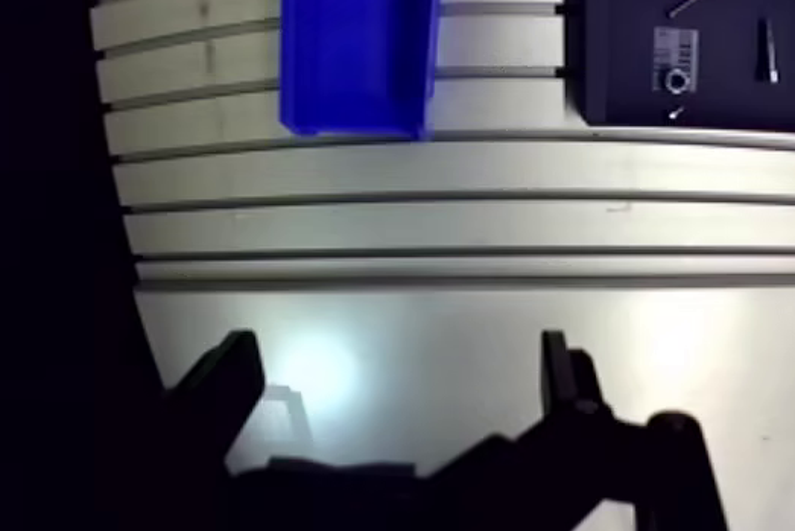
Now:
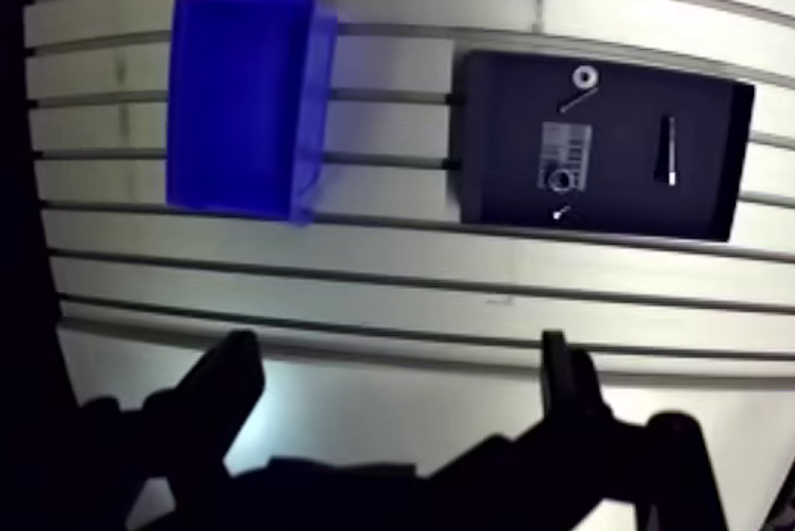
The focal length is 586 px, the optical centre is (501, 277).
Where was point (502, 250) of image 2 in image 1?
[619, 155]
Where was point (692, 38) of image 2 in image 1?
out of view
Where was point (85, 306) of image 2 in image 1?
[165, 264]
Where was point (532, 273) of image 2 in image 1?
[649, 177]
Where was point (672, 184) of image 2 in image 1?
[774, 82]
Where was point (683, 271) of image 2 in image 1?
[785, 169]
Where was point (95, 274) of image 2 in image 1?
[176, 227]
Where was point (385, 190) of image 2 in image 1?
[501, 103]
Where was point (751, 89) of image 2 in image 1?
out of view
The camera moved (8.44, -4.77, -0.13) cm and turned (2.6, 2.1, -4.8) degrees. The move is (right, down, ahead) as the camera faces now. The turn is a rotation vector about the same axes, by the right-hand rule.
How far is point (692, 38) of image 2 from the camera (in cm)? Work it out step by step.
In image 1: out of view, so can't triangulate
Estimated depth ≈ 39.7 cm
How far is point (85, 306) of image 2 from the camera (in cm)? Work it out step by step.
In image 1: (165, 264)
Lens distortion: too large to triangulate
Estimated depth ≈ 48.3 cm
